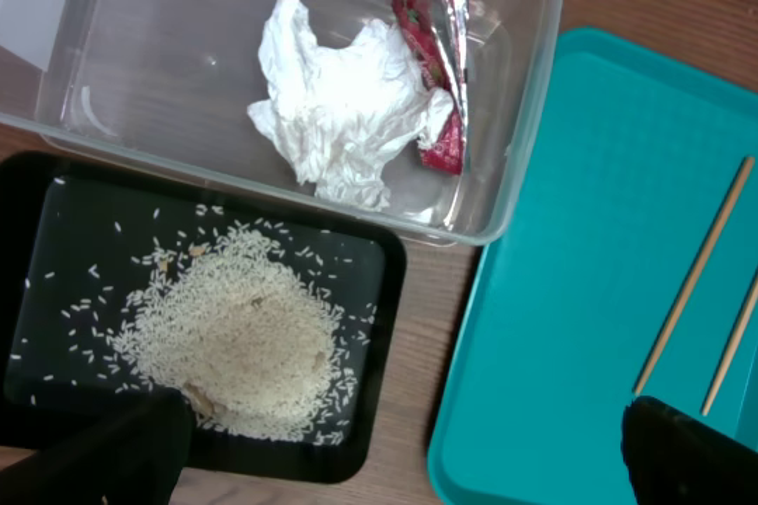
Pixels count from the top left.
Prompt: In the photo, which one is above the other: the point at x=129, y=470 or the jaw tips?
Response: the jaw tips

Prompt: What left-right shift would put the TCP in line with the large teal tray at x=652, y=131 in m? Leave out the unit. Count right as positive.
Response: 0.217

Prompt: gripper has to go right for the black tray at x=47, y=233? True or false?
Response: false

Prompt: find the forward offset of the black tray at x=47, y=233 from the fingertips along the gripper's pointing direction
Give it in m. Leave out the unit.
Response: 0.223

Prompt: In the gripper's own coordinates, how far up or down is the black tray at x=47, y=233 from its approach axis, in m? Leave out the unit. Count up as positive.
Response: -0.056

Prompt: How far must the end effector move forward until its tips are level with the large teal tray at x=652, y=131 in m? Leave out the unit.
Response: 0.340

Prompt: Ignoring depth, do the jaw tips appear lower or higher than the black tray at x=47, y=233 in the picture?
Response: lower

